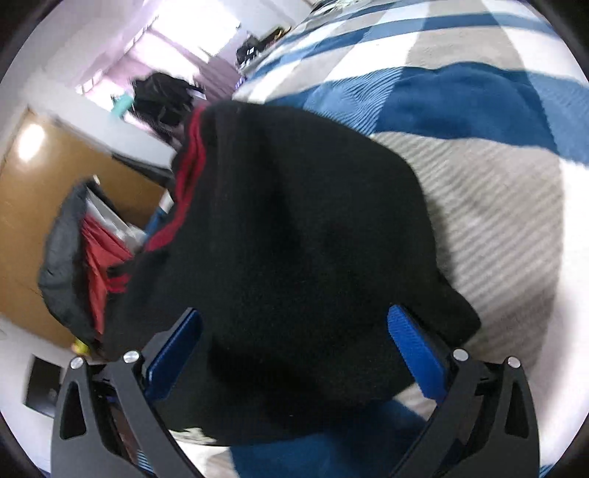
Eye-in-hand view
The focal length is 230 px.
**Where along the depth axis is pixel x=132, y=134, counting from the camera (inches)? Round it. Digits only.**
61

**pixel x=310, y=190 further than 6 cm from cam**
yes

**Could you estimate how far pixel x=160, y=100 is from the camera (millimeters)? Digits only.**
1603

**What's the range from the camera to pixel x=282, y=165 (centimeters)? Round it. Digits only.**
13

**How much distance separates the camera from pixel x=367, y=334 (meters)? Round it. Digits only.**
0.10

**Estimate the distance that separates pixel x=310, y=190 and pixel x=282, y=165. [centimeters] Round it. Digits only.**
3

